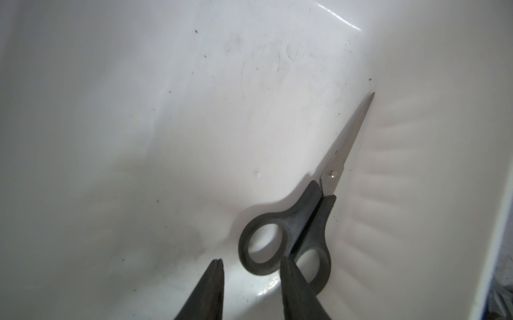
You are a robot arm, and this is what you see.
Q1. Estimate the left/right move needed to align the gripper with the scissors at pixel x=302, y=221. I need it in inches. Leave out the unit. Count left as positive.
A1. -1.2

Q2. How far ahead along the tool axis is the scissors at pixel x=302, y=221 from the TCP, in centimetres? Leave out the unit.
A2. 2.5

